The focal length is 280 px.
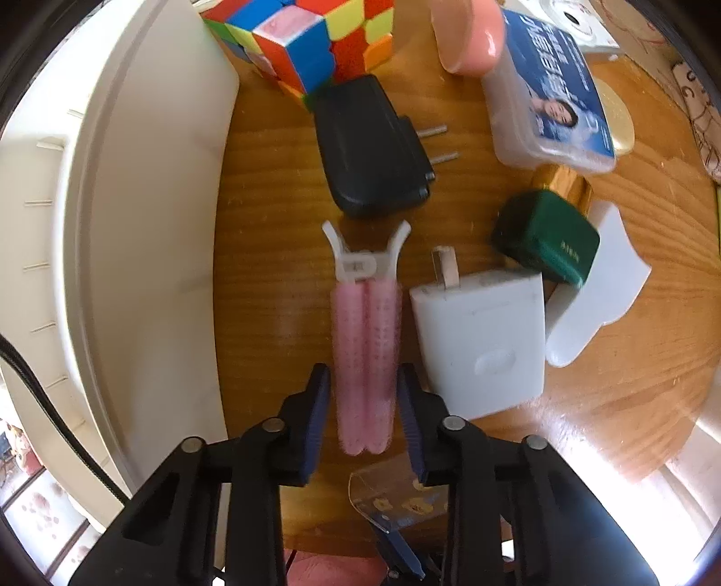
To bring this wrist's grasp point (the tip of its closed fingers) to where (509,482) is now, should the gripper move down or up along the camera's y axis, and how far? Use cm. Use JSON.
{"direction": "down", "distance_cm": 1.8}

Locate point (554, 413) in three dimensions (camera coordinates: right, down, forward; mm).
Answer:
(118, 68, 129)

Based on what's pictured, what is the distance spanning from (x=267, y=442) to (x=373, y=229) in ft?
0.288

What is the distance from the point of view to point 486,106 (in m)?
0.096

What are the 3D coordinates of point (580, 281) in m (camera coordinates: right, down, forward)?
(0.077, -0.007, 0.075)

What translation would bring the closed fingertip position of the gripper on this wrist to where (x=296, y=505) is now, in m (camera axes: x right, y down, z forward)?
(-0.044, 0.103, 0.016)

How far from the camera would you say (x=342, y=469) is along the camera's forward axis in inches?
5.42

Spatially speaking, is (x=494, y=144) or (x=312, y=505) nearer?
(x=494, y=144)

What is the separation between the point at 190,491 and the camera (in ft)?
0.149

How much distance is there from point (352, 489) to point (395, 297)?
0.123 m

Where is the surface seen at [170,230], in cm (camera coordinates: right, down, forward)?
(-7.4, -2.8, 8.7)

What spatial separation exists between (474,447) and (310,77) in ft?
0.443

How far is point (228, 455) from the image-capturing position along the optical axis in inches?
2.55

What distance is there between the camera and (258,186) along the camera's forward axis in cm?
10.8

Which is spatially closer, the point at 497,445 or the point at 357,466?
the point at 497,445

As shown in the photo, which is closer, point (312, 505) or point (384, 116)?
point (384, 116)

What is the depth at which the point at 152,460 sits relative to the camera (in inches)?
2.85

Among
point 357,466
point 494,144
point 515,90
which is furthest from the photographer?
point 357,466

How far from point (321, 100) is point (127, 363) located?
0.115m

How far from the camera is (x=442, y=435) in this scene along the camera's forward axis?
72 mm

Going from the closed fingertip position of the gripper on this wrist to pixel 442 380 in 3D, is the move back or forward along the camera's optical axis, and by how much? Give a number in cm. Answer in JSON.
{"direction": "back", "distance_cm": 3.9}

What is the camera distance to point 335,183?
0.085 m

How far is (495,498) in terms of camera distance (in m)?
0.046

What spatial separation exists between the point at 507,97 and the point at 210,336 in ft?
0.555

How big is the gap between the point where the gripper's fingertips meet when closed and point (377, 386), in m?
0.022

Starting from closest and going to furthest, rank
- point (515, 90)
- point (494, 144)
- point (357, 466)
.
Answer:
point (515, 90) < point (494, 144) < point (357, 466)

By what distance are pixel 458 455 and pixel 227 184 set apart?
0.137 meters
